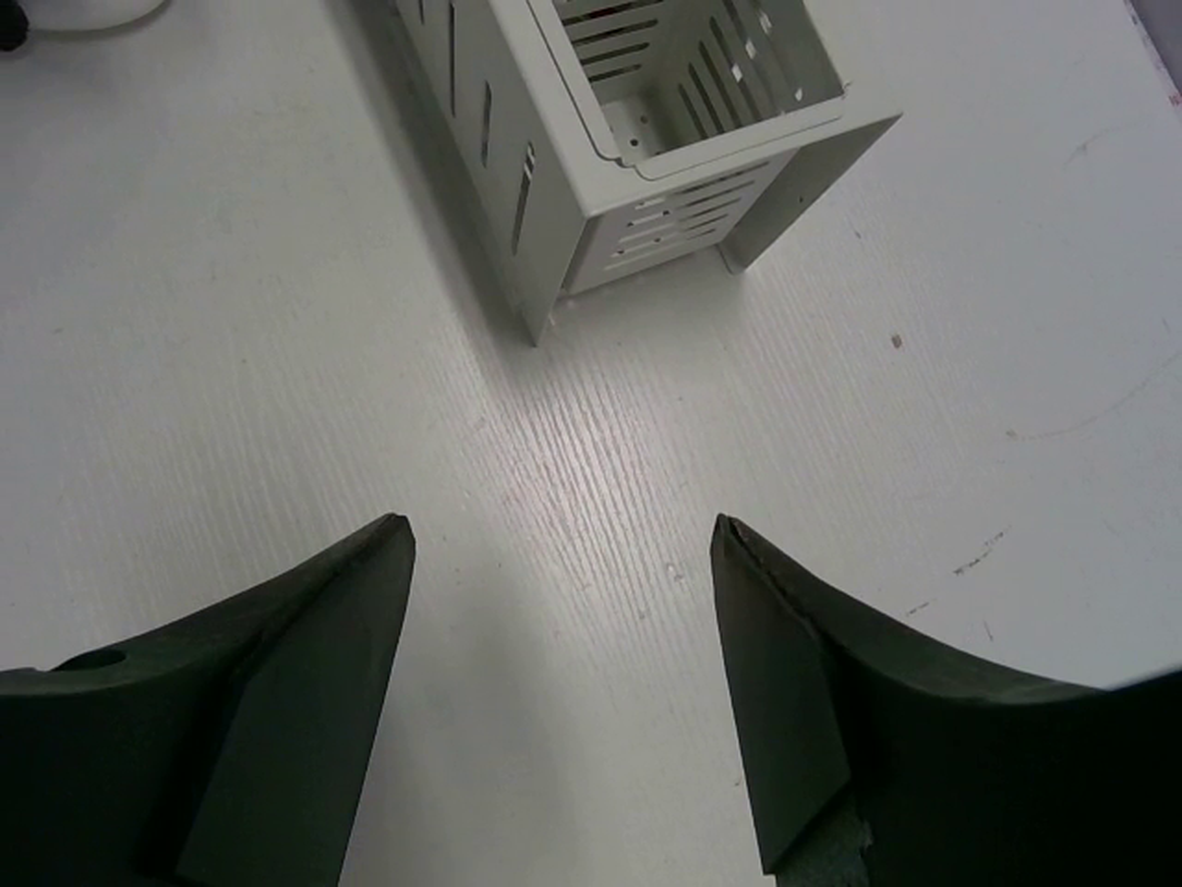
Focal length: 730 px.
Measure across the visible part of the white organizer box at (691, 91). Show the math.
Real size ≈ 15.2 cm
Edges: (468, 167), (865, 33)
Apparent size = √((865 − 468)² + (167 − 33)²) = 419 px
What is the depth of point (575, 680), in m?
0.303
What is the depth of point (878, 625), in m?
0.092
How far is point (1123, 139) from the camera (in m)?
0.388
